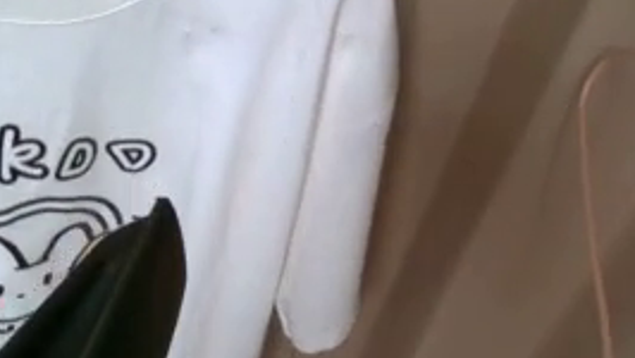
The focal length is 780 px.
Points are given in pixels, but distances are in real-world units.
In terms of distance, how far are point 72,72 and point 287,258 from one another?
0.230 meters

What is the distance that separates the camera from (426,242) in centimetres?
73.1

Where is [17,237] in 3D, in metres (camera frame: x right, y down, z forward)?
(-0.213, 0.044, 0.583)

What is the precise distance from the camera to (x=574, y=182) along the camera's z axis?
0.600 meters

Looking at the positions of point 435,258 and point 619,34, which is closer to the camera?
point 619,34

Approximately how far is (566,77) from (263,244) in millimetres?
270

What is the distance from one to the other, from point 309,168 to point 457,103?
0.145 m

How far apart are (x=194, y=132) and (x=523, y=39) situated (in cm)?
24.8

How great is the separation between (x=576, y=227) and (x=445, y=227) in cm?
12.9

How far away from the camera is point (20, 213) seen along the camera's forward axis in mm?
571

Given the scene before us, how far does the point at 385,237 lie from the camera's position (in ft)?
2.491

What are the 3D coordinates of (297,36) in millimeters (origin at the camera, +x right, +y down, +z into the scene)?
(-9, -88, 504)

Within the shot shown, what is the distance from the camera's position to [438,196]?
0.695 meters

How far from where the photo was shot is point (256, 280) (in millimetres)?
658

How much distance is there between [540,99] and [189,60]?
257 millimetres

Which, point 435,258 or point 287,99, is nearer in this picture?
point 287,99

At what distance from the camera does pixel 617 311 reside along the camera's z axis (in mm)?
628

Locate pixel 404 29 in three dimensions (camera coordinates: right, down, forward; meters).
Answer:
(0.074, -0.119, 0.633)

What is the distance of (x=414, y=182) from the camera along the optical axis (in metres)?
0.711

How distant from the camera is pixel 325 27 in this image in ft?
1.641
